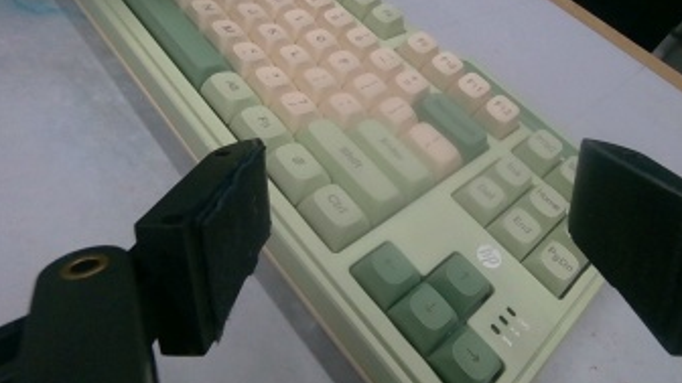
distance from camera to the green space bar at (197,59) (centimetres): 19.0
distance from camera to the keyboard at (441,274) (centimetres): 15.5
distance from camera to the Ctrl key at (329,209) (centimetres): 15.7
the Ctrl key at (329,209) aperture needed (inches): 0.9
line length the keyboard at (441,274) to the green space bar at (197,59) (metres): 0.135
